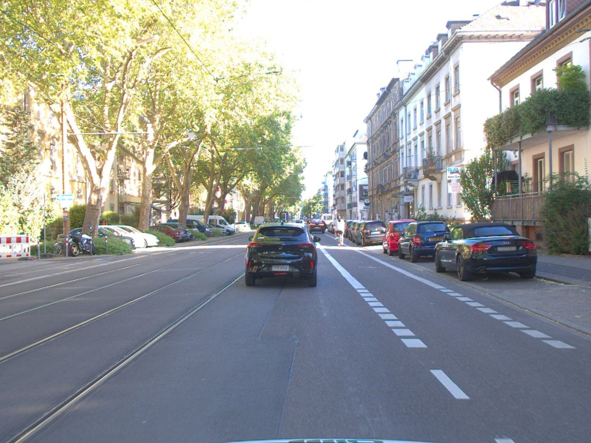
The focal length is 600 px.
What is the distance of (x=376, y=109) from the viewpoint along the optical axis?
2992 inches

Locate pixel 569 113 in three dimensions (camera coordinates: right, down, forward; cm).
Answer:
(971, -365, 2094)

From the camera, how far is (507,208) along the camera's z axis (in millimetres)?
25452

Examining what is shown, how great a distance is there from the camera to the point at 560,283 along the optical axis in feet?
44.2

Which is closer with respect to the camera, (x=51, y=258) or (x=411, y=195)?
(x=51, y=258)

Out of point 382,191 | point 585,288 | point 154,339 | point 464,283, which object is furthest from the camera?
point 382,191

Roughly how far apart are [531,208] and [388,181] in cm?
4781

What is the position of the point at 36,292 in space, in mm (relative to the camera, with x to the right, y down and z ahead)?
(-6049, 1579, 14048)

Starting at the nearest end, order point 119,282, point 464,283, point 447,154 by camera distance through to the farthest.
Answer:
point 464,283 < point 119,282 < point 447,154

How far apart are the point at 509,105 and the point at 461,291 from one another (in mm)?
18816

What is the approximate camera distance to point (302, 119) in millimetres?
76788

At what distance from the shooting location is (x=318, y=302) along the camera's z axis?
36.8 ft

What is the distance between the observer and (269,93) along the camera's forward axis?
46483 millimetres

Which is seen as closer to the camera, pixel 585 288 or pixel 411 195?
pixel 585 288

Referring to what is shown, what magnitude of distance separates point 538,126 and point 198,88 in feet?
59.7

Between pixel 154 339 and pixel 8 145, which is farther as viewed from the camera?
pixel 8 145

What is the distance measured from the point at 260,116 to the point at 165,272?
31.5 m

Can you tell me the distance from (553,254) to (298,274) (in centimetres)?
1112

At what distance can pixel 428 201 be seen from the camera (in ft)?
157

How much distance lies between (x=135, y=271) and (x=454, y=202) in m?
25.7

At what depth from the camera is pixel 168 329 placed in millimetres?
8495

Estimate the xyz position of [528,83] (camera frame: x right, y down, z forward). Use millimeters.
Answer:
(10444, -5882, 26592)

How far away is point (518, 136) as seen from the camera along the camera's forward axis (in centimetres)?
2400
